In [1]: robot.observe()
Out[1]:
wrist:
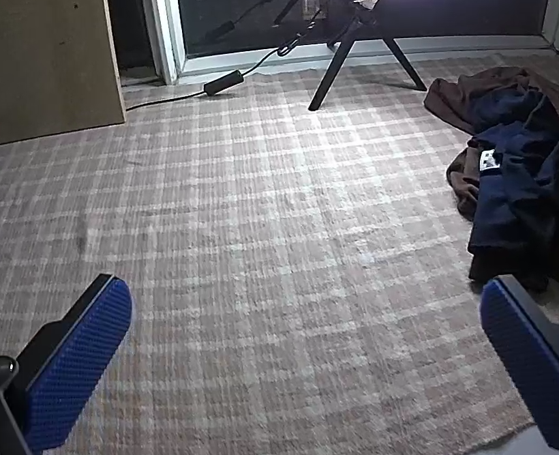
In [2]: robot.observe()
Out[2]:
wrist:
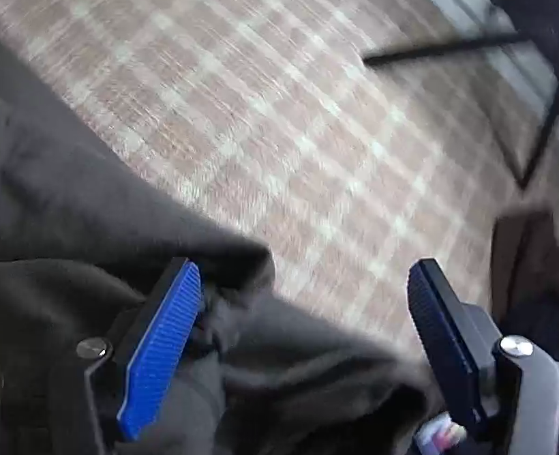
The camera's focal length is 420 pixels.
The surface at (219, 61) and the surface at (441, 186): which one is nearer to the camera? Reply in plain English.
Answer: The surface at (219, 61) sits closer.
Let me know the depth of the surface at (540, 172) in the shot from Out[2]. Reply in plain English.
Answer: Around 383 millimetres.
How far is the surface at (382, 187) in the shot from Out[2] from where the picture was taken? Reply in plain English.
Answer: 300 millimetres from the camera.
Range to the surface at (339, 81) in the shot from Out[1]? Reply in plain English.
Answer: The surface at (339, 81) in the shot from Out[1] sits about 696 millimetres away.
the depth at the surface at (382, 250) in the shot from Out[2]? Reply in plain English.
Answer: The surface at (382, 250) in the shot from Out[2] sits about 292 millimetres away.
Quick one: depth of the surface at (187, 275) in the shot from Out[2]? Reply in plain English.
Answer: Its depth is about 122 millimetres.
